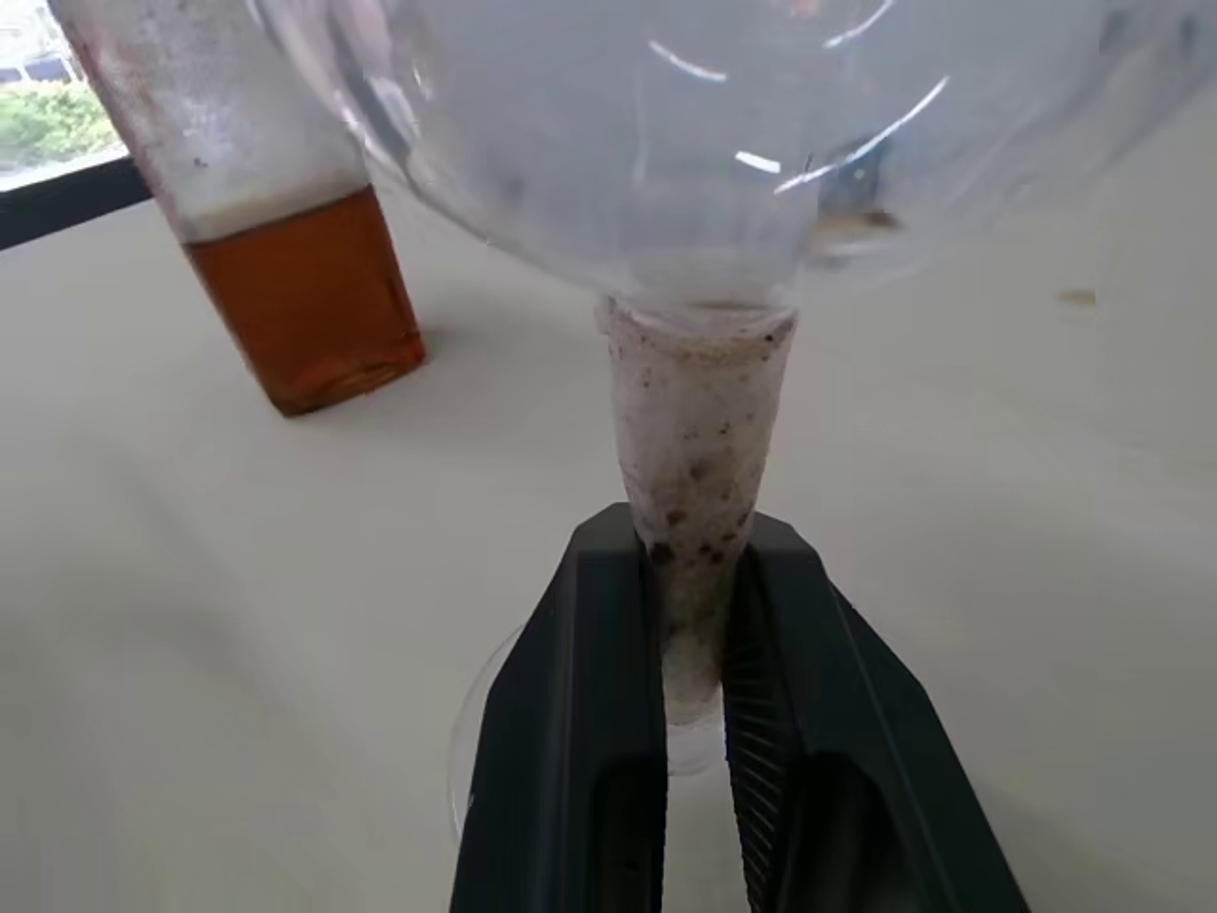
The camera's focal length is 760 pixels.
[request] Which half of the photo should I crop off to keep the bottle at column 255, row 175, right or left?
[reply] right
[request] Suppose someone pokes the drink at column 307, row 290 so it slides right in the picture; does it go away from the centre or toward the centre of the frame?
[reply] toward the centre
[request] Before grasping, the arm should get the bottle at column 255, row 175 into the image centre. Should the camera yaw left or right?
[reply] left
